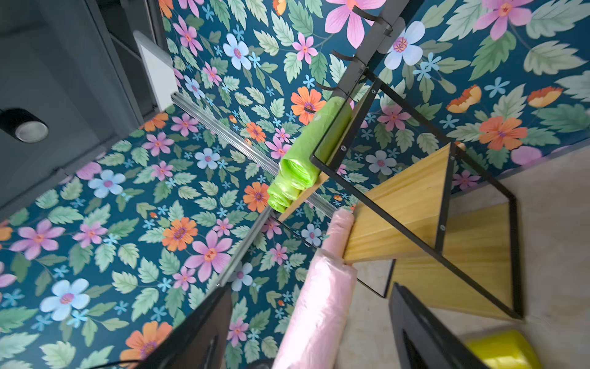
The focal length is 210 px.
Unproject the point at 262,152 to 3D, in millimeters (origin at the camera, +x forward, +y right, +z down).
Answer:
(854, -175, -105)

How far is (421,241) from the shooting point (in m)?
0.263

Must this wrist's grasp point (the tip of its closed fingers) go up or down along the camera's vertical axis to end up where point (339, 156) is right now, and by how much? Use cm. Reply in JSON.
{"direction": "up", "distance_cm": 7.7}

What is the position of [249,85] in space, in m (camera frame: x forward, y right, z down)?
(0.638, -0.171, -0.272)

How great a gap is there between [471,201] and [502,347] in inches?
11.82

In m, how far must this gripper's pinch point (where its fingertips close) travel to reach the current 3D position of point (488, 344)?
0.334

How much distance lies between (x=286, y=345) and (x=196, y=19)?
2.338 feet

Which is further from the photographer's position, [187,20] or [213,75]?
[213,75]

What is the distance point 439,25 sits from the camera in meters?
0.367

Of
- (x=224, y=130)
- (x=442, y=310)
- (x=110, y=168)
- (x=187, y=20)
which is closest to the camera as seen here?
(x=442, y=310)

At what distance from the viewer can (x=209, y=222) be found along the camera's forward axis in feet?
2.338

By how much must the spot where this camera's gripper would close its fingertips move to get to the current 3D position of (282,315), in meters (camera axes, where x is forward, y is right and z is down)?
(0.604, -0.075, 0.380)

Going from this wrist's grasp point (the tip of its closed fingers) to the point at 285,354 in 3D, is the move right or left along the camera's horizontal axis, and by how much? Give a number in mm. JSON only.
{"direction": "left", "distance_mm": 21}

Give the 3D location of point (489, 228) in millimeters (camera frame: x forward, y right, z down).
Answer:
(395, 354, 88)

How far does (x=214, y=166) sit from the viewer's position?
31.44 inches

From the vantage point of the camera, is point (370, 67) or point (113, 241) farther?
point (113, 241)

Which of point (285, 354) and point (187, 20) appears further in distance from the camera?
point (187, 20)

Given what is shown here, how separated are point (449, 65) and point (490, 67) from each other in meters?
0.066

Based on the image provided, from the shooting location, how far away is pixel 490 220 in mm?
404

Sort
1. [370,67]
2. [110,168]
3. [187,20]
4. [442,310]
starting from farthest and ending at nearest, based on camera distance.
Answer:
[110,168], [187,20], [370,67], [442,310]

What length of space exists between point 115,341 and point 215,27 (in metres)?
0.791

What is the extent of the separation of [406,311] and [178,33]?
2.680 ft

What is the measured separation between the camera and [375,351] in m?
0.474

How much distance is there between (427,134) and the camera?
50.9cm

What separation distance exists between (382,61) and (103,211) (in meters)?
0.847

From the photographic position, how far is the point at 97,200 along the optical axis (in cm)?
61.5

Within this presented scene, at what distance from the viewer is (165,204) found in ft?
2.233
